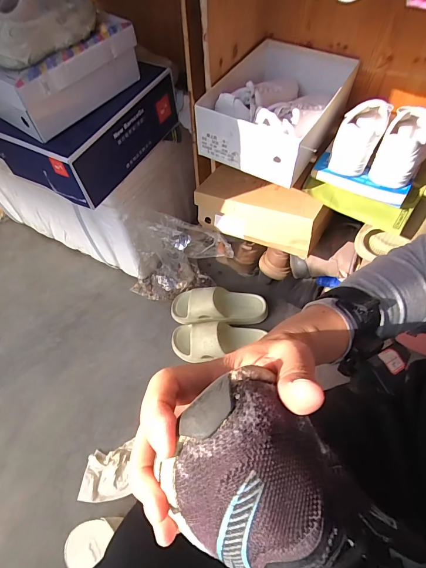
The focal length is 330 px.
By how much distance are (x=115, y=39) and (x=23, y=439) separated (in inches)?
32.03

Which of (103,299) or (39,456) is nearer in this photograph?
(39,456)

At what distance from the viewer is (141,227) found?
0.755m

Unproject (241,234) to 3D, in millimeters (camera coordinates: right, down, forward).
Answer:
(62, -108, 717)

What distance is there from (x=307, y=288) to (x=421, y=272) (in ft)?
1.733

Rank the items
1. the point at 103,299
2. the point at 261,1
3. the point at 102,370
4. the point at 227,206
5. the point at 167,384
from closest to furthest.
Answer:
the point at 167,384 → the point at 261,1 → the point at 227,206 → the point at 102,370 → the point at 103,299

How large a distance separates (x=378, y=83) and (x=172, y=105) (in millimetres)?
432

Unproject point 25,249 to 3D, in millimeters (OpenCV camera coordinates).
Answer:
(-585, -107, 1032)

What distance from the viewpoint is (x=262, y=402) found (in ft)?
0.506

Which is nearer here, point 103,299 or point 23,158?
point 23,158

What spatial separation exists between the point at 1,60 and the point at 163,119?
30.7 centimetres

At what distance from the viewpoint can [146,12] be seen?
0.744 meters

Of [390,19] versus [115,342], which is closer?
[390,19]

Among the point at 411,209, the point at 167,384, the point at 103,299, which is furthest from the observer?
the point at 103,299

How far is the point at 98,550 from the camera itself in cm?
51.4

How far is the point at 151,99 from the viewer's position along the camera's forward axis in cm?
64.9

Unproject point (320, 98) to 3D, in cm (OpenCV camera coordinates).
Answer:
(21.3, -36.9, 65.9)

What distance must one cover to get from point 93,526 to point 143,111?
73.6cm

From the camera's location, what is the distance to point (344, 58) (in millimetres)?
658

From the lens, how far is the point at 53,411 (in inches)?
30.06

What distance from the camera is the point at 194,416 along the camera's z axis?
15.0 cm

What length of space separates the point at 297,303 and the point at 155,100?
22.66 inches

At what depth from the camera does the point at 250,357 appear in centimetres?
20.5
